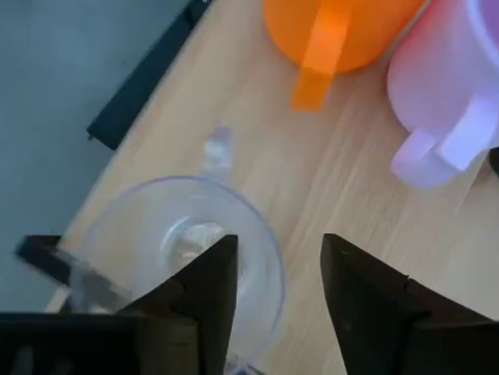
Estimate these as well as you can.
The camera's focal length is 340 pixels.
**how much to move the arm left or right and up or down so it lines up with the handle at (x=330, y=27)
Measure in centimetres.**
Lining the jaws up with the handle at (x=330, y=27) requires a translation of 2.4 centimetres right and 7.2 centimetres up.

**By how much should the gripper move forward to bring its tips level with the handle at (x=330, y=27)? Measure in centimetres.**
Only counting the approach direction, the handle at (x=330, y=27) is forward of the fingertip plane by 6.6 centimetres.

